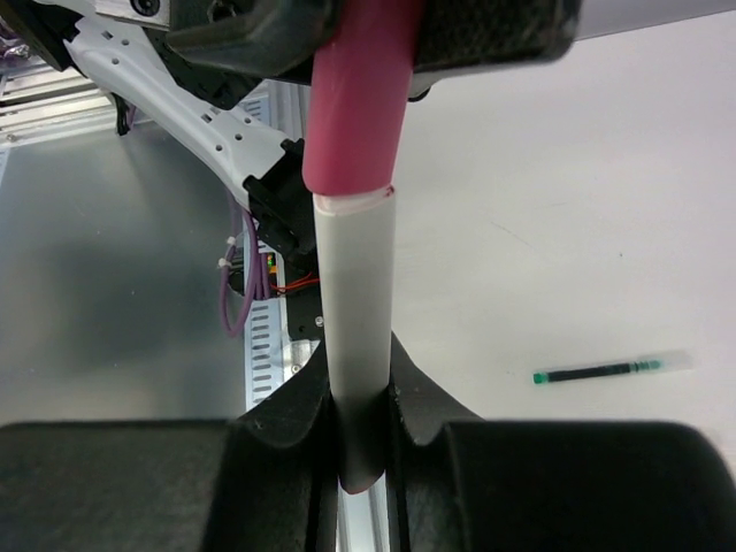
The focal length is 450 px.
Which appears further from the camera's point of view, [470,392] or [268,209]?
[470,392]

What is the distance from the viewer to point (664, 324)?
425 mm

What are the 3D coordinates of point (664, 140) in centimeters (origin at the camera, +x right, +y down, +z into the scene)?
(34.4, -15.7, 51.3)

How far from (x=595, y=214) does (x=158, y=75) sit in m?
0.443

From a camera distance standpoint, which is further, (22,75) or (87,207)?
(22,75)

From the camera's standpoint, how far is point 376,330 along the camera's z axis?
0.084m

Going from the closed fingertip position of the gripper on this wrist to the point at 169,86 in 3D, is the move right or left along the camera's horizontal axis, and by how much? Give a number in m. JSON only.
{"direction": "left", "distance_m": 0.156}

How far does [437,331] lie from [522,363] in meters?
0.085

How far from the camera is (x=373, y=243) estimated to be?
0.071 m

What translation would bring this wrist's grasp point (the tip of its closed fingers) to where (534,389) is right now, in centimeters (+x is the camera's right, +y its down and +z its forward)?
(15.7, 8.3, 26.6)

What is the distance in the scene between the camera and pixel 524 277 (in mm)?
462

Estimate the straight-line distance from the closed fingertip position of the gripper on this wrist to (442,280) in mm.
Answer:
334

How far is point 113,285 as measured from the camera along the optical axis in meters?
0.514

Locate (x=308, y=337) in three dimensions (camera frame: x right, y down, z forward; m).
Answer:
(-0.058, 0.061, 0.453)

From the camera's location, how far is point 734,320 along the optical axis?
0.420 metres

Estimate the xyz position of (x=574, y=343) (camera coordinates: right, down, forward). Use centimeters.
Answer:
(19.9, 6.3, 42.8)

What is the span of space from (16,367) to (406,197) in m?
0.469

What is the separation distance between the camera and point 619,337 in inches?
16.74

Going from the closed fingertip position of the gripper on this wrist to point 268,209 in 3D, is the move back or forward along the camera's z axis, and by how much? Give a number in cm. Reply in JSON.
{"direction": "forward", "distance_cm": 21.2}

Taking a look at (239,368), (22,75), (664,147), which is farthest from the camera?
(22,75)

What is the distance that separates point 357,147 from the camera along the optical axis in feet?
0.202

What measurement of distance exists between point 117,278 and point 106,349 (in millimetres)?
84

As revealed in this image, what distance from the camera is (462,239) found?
489mm

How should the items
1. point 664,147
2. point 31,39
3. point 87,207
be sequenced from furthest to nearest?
1. point 87,207
2. point 664,147
3. point 31,39

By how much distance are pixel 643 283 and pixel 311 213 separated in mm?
336

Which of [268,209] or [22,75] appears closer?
[268,209]

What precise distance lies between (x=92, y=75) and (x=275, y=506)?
431 mm
